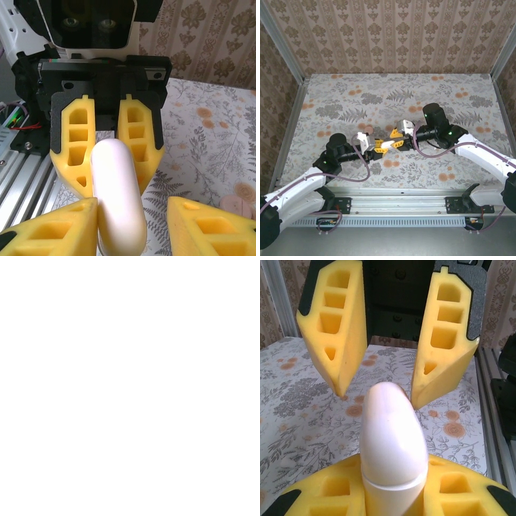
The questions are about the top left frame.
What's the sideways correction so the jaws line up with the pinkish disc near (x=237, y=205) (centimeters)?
16.7cm to the right
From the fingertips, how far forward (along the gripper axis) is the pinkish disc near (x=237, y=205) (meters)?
0.174m
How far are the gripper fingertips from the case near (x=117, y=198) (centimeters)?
1.0cm
